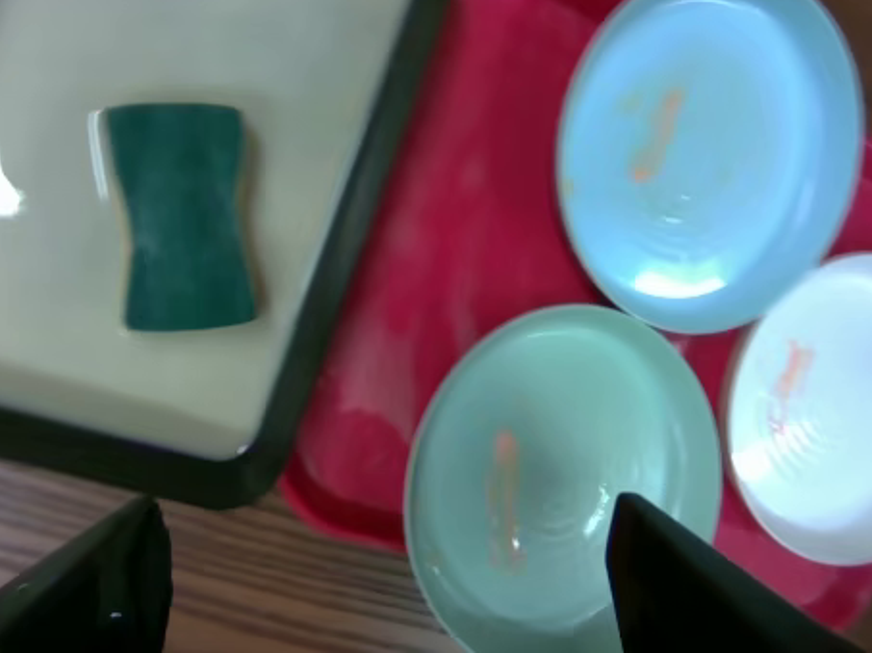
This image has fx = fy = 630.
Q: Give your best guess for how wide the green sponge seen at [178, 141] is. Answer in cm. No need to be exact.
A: roughly 4 cm
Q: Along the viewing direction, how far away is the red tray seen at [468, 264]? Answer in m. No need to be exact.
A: roughly 0.31 m
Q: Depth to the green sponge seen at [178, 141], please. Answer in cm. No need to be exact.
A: roughly 24 cm
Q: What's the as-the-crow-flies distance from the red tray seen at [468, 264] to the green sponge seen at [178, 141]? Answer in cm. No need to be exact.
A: roughly 15 cm
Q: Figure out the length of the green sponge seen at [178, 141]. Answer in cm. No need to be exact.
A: roughly 9 cm
